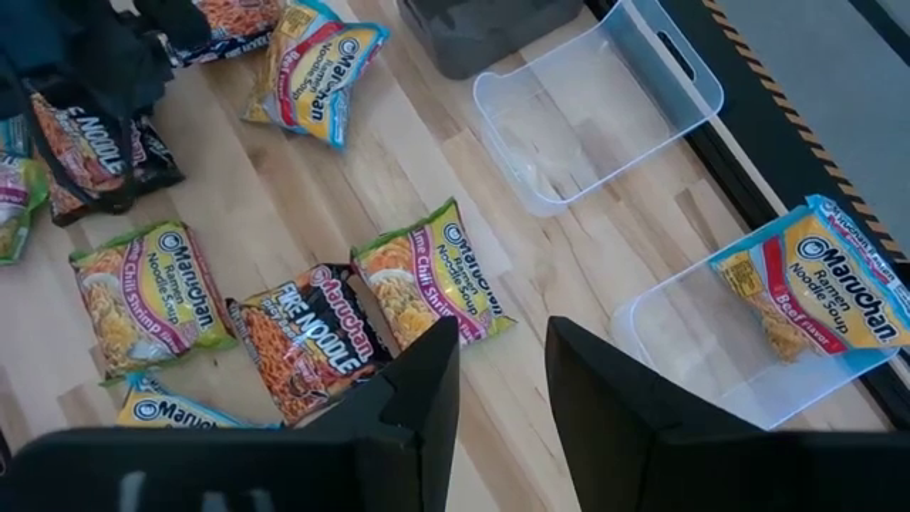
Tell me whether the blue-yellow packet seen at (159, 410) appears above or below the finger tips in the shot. Below
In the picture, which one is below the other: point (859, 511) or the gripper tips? Point (859, 511)
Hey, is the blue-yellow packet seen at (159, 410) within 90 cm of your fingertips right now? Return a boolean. True
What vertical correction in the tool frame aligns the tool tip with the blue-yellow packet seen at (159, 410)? 20.8 cm down
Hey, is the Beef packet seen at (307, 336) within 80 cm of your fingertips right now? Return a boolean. True
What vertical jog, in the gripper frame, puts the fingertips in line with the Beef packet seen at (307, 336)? 14.6 cm down
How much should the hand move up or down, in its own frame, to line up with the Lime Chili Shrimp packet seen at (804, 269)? 8.6 cm down
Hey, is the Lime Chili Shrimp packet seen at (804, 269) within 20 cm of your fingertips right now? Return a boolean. False
